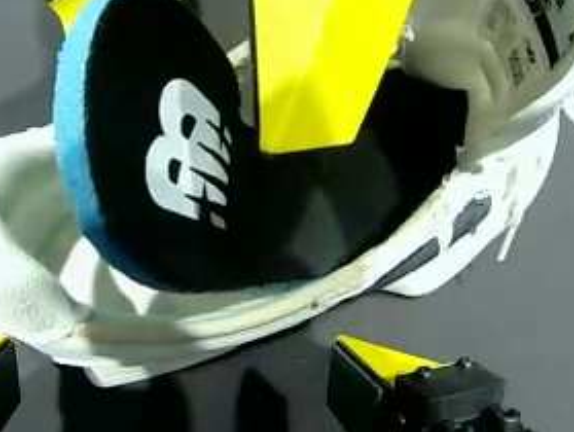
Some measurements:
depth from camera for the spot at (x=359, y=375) 9.5 centimetres
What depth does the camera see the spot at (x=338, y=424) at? 18.5 centimetres
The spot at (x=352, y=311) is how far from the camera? 20.3 centimetres
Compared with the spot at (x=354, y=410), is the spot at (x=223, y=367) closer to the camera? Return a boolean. false
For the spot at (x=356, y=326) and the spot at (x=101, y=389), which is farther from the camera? the spot at (x=356, y=326)
